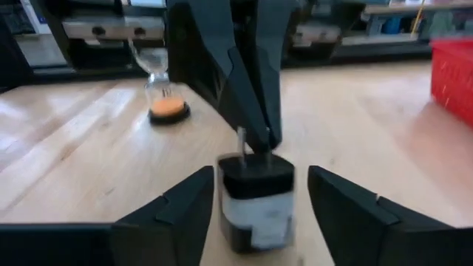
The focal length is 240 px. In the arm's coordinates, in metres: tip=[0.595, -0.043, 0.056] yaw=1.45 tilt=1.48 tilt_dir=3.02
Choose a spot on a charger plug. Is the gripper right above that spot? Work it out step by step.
Charger plug: at (255, 199)
Going straight down, the gripper lands at: (261, 175)
Offset right in the picture ≈ -0.003 m
Offset up in the picture ≈ -0.014 m
Picture right, in the arm's axes = (cos(yaw), sin(yaw)) = (cos(1.45), sin(1.45)) = (0.121, 0.993)
Picture up, in the arm's axes = (-sin(yaw), cos(yaw)) = (-0.993, 0.121)
Move = offset right · picture right + offset up · picture up = -0.003 · (0.121, 0.993) + (-0.014) · (-0.993, 0.121) = (0.014, -0.005) m
New position = tip + move = (0.595, -0.043) + (0.014, -0.005) = (0.609, -0.048) m
Distance to move = √(0.014² + (-0.005)²) = 0.015 m
Lined up (within 0.02 m)? 0.015 < 0.02, so yes
